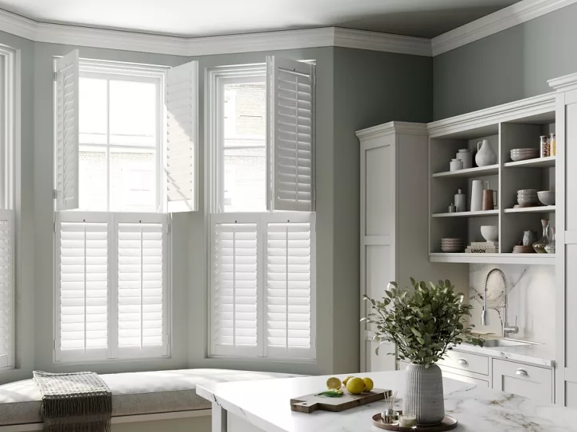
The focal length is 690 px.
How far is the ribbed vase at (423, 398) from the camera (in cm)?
203.3
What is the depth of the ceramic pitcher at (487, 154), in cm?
406.6
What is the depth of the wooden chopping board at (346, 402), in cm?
227.0
